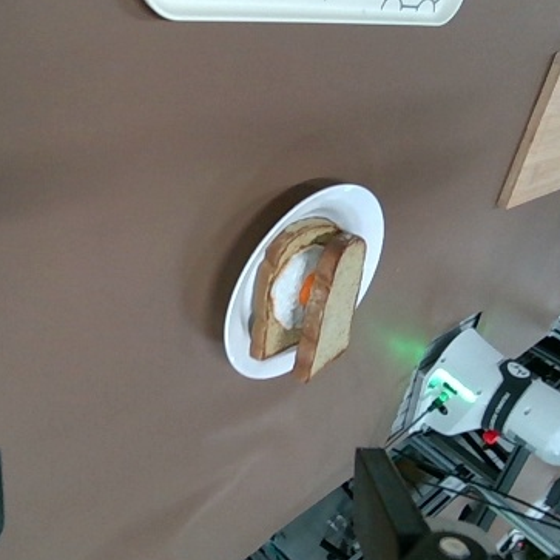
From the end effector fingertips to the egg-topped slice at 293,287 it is 42.3 cm.
